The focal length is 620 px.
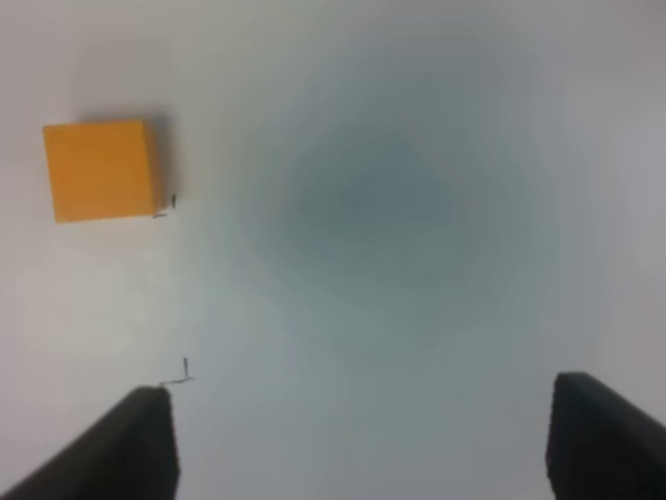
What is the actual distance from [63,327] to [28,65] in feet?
0.40

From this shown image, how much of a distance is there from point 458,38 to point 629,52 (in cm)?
9.0

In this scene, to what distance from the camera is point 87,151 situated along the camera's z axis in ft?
0.84

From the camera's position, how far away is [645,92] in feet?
1.07

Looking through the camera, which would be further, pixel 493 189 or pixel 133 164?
pixel 493 189

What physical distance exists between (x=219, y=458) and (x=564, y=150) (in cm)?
23.5

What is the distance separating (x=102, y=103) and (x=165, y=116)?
2.9cm

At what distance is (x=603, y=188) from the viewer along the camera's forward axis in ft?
1.07

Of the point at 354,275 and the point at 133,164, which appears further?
the point at 354,275

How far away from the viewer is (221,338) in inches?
12.25

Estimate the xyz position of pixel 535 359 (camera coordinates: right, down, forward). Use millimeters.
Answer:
(107, 55, 331)

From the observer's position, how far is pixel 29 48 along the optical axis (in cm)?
29.0

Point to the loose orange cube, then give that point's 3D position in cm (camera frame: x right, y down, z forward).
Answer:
[100, 170], at (-9.3, -3.4, 25.6)

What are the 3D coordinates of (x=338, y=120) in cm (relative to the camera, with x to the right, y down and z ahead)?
(0.4, -6.6, 30.9)

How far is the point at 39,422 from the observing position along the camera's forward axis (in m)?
0.30

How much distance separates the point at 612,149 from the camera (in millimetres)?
327

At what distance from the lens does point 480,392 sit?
0.33 m

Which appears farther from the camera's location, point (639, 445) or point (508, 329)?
point (508, 329)
